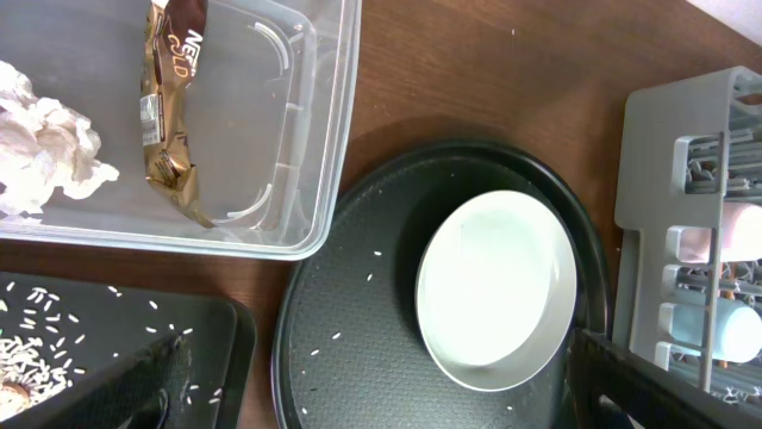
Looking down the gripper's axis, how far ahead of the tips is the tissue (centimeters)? 13.4 cm.
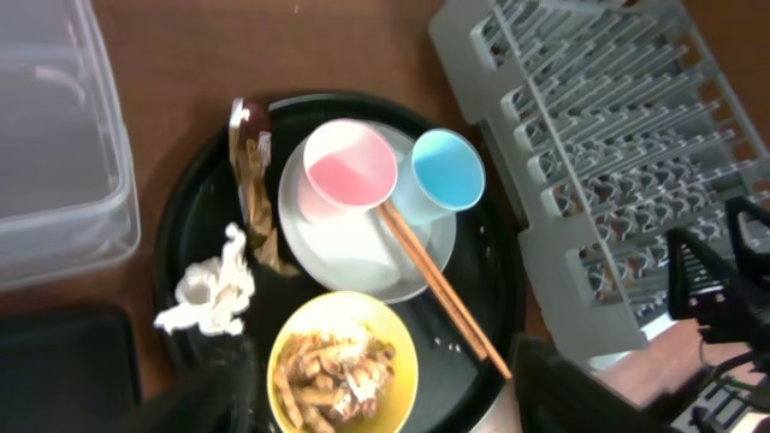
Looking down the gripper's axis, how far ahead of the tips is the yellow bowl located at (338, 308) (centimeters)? 19.5 cm.
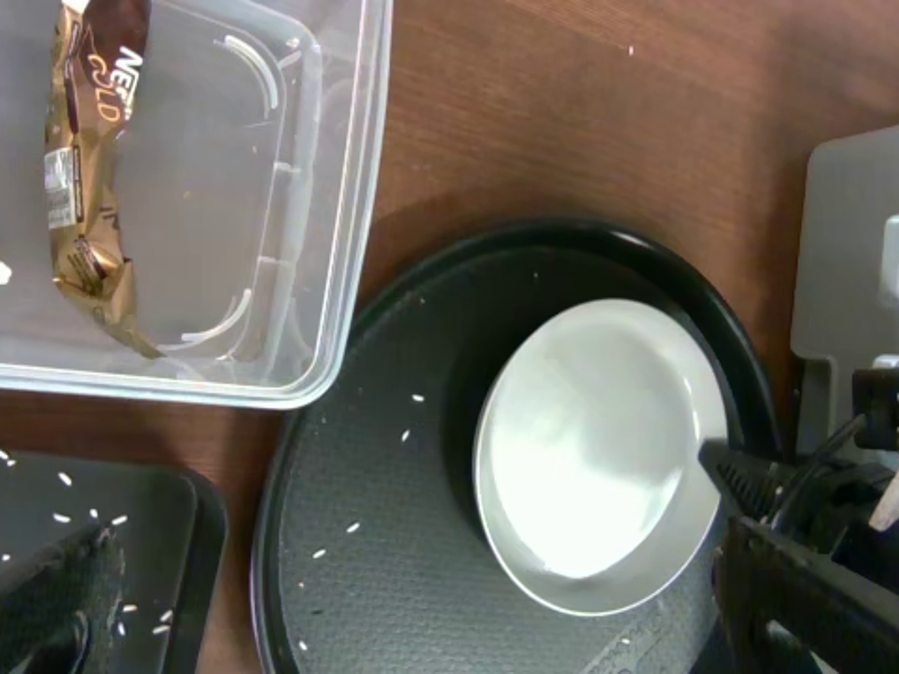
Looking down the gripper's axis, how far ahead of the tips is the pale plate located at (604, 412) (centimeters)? 25.0 cm.
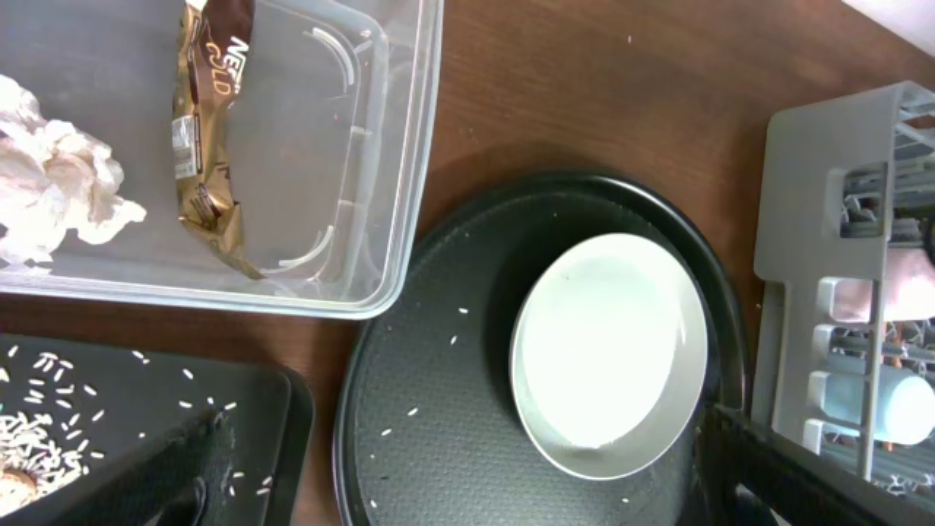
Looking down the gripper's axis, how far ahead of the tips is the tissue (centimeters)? 13.4 cm.
